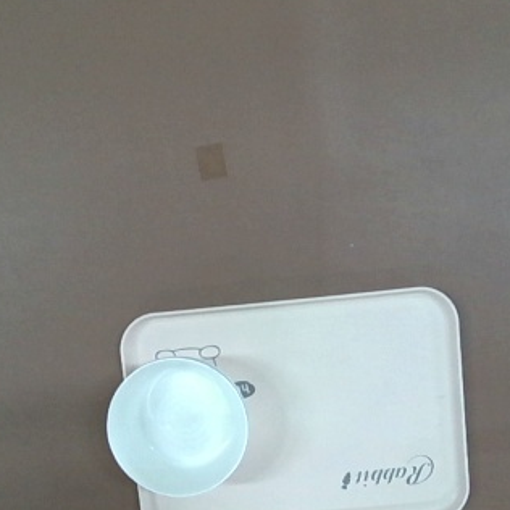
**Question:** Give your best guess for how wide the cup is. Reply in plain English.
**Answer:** 0.118 m

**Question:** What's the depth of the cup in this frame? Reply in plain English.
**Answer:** I'd say 0.565 m.

